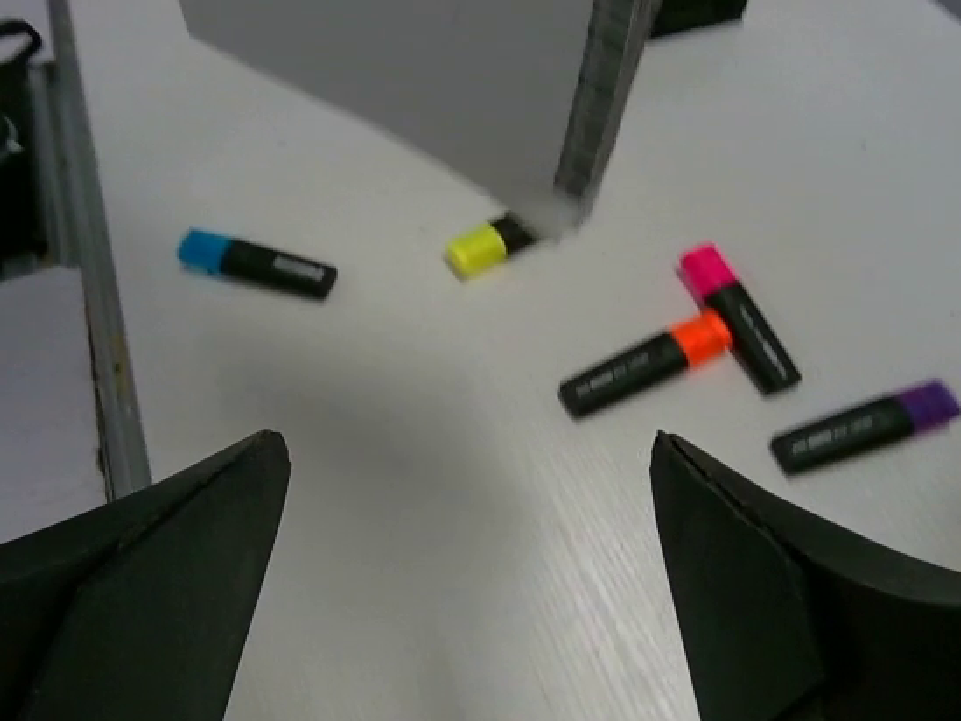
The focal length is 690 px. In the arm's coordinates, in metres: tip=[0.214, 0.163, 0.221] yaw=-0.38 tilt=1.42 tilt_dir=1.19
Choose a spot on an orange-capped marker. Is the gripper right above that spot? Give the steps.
Orange-capped marker: pixel (685, 345)
Where the gripper would land: (486, 630)
Gap right in the image ≈ 0.114 m
Gap up in the image ≈ 0.156 m
Image right, in the arm's axes = (cos(yaw), sin(yaw)) = (cos(-0.38), sin(-0.38)) = (0.929, -0.371)
Image up, in the arm's axes = (-sin(yaw), cos(yaw)) = (0.371, 0.929)
Move = gap right × image right + gap up × image up = 0.114 × (0.929, -0.371) + 0.156 × (0.371, 0.929) = (0.164, 0.103) m
Goal = tip + move = (0.214, 0.163) + (0.164, 0.103) = (0.378, 0.266) m
Length of the move = √(0.164² + 0.103²) = 0.194 m
Lined up (within 0.02 m)? 0.194 ≥ 0.02, so no
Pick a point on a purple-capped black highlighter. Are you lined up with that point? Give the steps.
Purple-capped black highlighter: pixel (891, 417)
Where the gripper would land: (486, 630)
Gap right in the image ≈ 0.222 m
Gap up in the image ≈ 0.109 m
Image right, in the arm's axes = (cos(yaw), sin(yaw)) = (cos(-0.38), sin(-0.38)) = (0.929, -0.371)
Image up, in the arm's axes = (-sin(yaw), cos(yaw)) = (0.371, 0.929)
Move = gap right × image right + gap up × image up = 0.222 × (0.929, -0.371) + 0.109 × (0.371, 0.929) = (0.247, 0.019) m
Goal = tip + move = (0.214, 0.163) + (0.247, 0.019) = (0.461, 0.182) m
Length of the move = √(0.247² + 0.019²) = 0.248 m
Lined up (within 0.02 m)? 0.248 ≥ 0.02, so no
